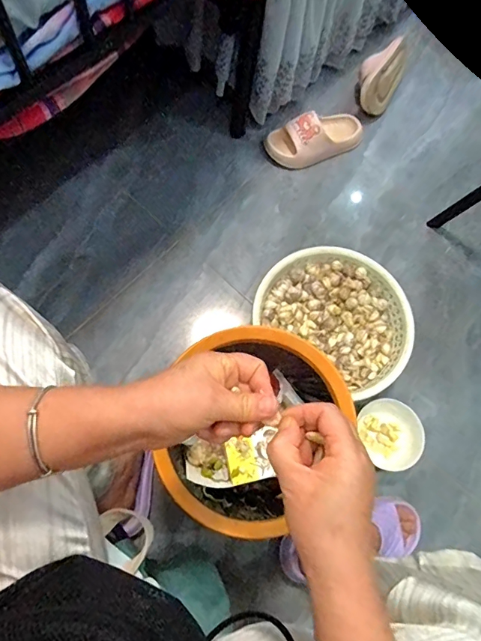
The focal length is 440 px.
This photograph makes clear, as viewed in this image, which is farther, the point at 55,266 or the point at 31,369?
the point at 55,266

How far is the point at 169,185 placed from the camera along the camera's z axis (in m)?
0.984

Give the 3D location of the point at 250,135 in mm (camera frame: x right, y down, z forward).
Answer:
(24, -437, 1029)

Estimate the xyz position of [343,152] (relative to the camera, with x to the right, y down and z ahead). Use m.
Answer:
(0.243, -0.397, 1.027)

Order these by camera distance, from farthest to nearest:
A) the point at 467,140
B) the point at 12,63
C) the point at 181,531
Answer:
1. the point at 467,140
2. the point at 181,531
3. the point at 12,63

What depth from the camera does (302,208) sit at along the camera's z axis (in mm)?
989

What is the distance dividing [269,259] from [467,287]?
1.424 ft

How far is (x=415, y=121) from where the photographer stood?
42.86 inches

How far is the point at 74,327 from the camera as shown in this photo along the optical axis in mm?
872

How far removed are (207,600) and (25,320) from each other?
383 millimetres

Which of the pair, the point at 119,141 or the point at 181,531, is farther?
the point at 119,141

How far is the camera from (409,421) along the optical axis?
0.820 m

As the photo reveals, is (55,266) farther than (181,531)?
Yes

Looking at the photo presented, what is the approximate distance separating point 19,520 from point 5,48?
0.500m

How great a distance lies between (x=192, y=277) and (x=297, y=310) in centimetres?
23.6

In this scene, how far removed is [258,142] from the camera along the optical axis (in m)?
1.028

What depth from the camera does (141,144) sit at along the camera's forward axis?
1002 mm

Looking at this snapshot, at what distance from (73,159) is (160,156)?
0.633 ft

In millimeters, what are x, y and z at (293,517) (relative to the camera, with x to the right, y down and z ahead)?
(37, 139, 307)

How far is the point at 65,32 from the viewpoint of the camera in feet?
1.728

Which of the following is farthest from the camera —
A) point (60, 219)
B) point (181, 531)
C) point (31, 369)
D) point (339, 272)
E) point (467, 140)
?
point (467, 140)

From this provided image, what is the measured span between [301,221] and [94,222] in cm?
45.7

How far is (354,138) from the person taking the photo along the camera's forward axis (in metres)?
1.034
